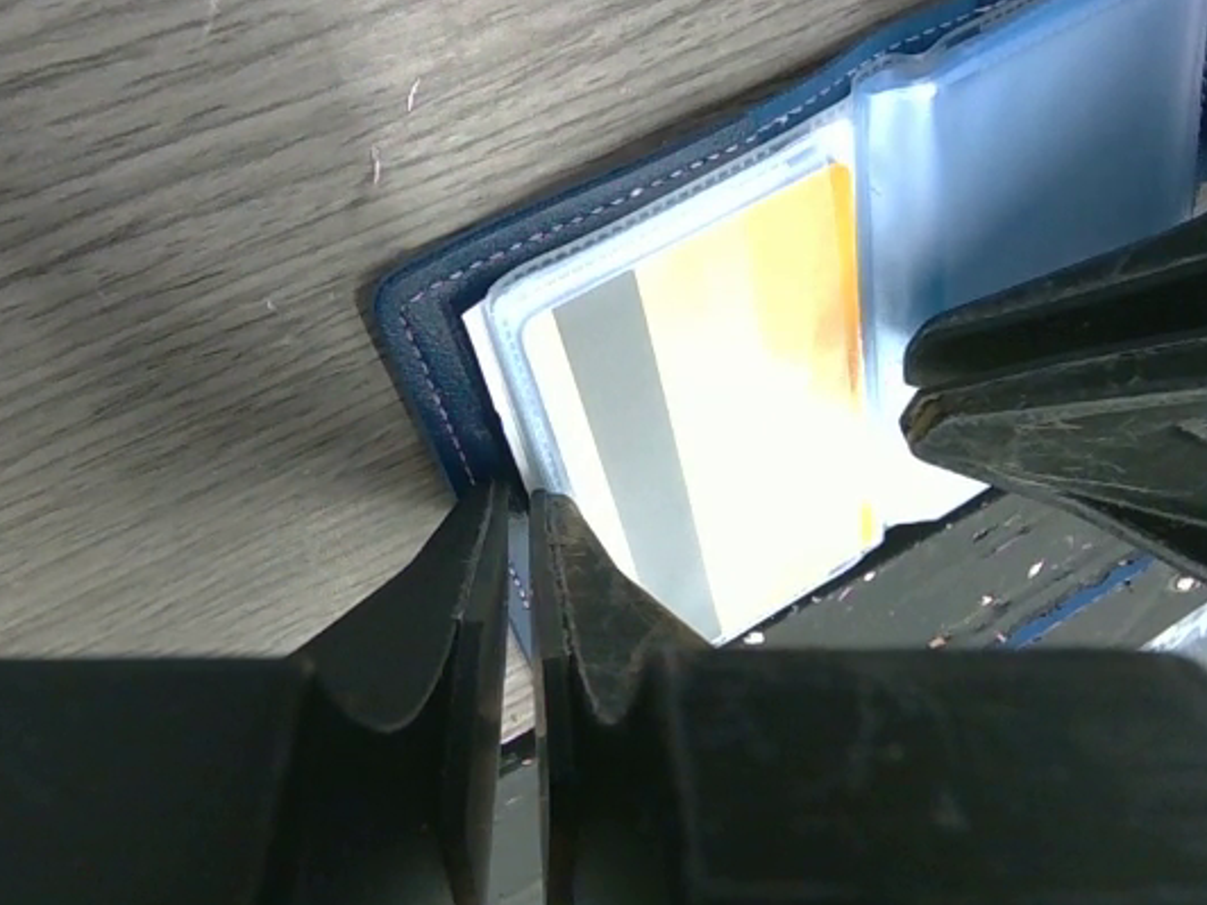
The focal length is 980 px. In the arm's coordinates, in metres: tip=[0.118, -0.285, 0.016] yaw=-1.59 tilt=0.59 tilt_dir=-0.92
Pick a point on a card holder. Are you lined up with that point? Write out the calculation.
Card holder: pixel (1022, 114)
Where the gripper would land: (495, 491)
Offset right in the image ≈ 0.084 m
Offset up in the image ≈ 0.053 m
Image right, in the arm's axes = (cos(yaw), sin(yaw)) = (cos(-1.59), sin(-1.59)) = (-0.019, -1.000)
Image up, in the arm's axes = (-sin(yaw), cos(yaw)) = (1.000, -0.019)
Move = offset right × image right + offset up × image up = 0.084 × (-0.019, -1.000) + 0.053 × (1.000, -0.019) = (0.051, -0.085) m
Target = tip + move = (0.118, -0.285) + (0.051, -0.085) = (0.169, -0.370) m
Distance to move = √(0.051² + (-0.085)²) = 0.099 m
Lined up (within 0.02 m)? 0.099 ≥ 0.02, so no
